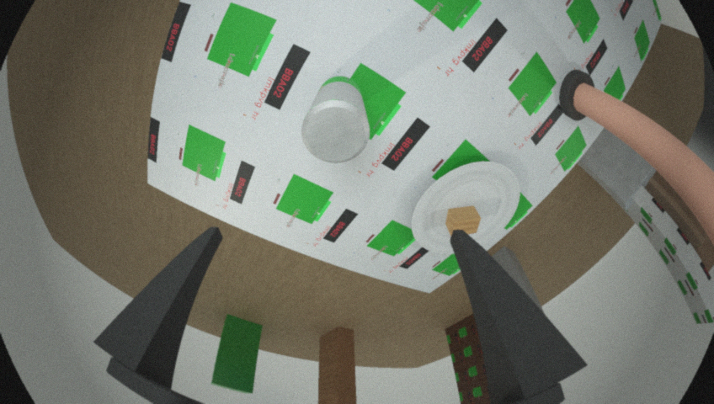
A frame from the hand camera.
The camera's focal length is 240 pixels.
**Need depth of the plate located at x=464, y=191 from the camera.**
The depth is 37.5 cm.

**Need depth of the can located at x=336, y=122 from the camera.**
The depth is 16.6 cm.

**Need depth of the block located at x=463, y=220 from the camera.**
The depth is 37.2 cm.

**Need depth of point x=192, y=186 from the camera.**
The depth is 34.9 cm.

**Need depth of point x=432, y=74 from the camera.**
The depth is 26.0 cm.

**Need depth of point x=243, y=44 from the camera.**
The depth is 22.2 cm.

